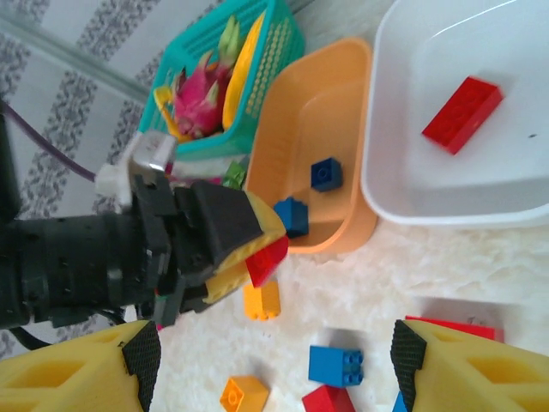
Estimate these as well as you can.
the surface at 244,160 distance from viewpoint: 55.4 cm
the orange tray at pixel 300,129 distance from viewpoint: 47.6 cm
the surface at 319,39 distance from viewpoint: 51.3 cm
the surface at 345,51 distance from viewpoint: 38.1 cm
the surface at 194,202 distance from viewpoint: 20.9 cm
